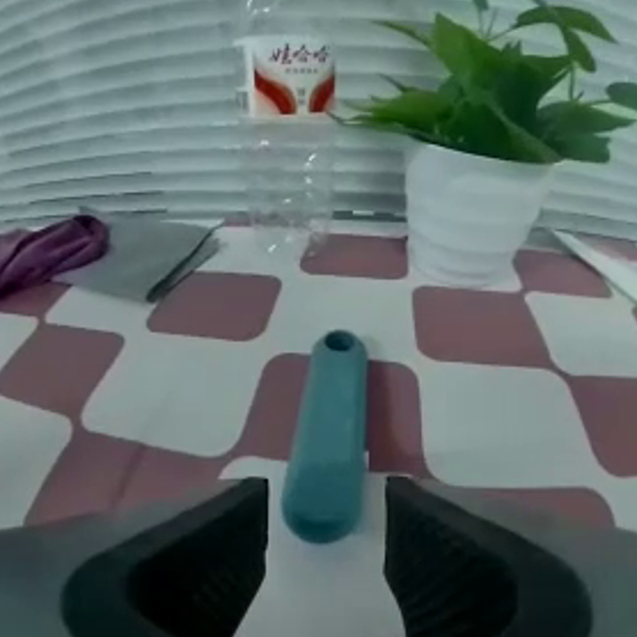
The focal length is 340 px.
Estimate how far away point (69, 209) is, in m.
0.359
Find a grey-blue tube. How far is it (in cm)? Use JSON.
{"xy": [321, 486], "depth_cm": 12.2}
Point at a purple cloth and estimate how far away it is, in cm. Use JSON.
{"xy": [76, 241], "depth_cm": 26.7}
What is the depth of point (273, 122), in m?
0.200
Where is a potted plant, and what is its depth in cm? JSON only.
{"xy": [496, 161], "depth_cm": 16.8}
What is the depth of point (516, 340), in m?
0.203
